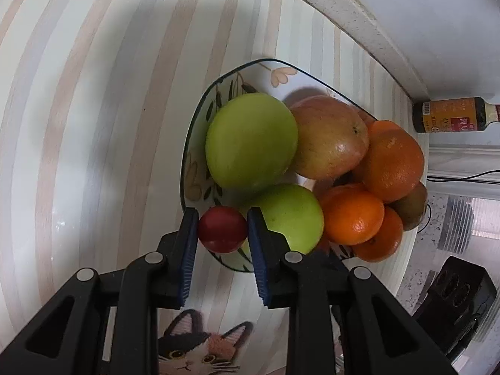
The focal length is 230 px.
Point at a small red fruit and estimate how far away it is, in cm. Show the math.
Location: (222, 226)
Opposite edges: (205, 247), (238, 211)
Size in the image = √((238 − 205)² + (247 − 211)²) = 49 px
Real size ≈ 2.6 cm
Depth = focal length × real size ÷ size in the image = 230 × 2.6 ÷ 49 = 12.2 cm
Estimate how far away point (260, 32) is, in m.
0.18
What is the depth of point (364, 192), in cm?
16.5
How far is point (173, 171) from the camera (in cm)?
15.3
